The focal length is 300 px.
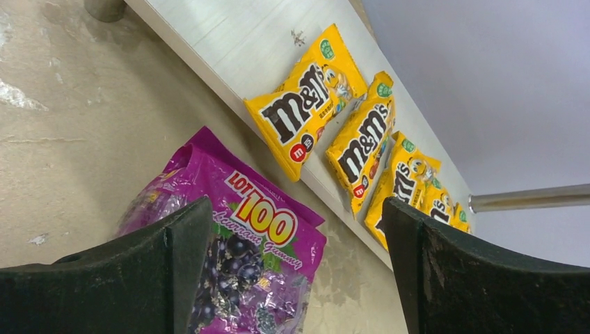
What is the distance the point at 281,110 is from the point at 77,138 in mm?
133

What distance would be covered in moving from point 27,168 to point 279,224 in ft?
0.519

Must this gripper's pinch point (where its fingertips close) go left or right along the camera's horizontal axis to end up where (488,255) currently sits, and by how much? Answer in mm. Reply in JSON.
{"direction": "right", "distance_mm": 49}

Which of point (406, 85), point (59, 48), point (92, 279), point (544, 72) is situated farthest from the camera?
point (406, 85)

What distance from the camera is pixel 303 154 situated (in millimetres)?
203

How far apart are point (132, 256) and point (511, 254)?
0.328ft

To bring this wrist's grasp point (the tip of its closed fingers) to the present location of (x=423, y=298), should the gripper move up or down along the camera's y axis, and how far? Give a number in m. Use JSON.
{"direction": "down", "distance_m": 0.028}

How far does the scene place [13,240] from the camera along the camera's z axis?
0.165 m

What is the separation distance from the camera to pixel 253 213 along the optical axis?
0.704 ft

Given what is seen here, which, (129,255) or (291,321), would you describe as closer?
(129,255)

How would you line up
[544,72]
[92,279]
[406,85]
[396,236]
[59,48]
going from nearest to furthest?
[92,279], [396,236], [59,48], [544,72], [406,85]

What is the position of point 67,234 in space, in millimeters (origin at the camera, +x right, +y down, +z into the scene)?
(-141, 38, 181)

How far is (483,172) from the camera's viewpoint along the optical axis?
49.6cm

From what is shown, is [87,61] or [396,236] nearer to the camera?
[396,236]

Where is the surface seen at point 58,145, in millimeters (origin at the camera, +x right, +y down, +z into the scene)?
(-151, -16, 186)

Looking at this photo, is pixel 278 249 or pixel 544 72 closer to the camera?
pixel 278 249

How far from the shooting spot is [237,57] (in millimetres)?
209

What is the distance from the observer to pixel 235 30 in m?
0.211

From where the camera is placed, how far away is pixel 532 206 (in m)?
0.389

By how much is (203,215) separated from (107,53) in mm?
161

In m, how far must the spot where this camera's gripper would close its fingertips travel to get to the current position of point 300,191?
0.161

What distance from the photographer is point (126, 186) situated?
207 millimetres

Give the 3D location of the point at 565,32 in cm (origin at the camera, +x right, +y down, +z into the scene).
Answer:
(32.7, -17.3, 36.9)

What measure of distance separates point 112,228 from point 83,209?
21mm

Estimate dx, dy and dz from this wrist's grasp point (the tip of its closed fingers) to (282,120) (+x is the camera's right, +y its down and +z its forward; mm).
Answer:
(-10, -48, 42)

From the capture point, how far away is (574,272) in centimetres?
4.6

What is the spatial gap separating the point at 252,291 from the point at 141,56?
0.632 feet
